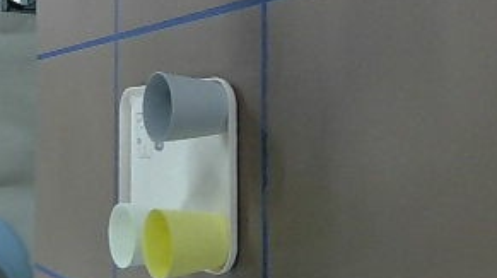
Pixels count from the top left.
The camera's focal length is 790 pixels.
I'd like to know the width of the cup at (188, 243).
66 millimetres

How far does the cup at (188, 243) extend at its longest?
95 millimetres

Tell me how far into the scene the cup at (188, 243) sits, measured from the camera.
823 millimetres

